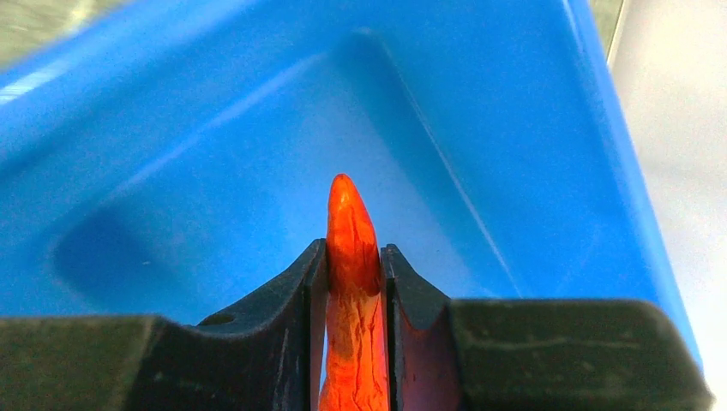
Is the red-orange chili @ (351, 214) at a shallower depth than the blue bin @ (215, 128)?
Yes

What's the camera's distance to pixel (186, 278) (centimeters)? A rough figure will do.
About 23 cm

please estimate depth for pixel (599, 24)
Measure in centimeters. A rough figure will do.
About 35 cm

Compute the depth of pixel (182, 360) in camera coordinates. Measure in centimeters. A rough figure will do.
About 4 cm

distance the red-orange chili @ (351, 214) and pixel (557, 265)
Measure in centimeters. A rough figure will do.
About 22 cm

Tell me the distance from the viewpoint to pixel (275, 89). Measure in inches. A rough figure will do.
About 9 in

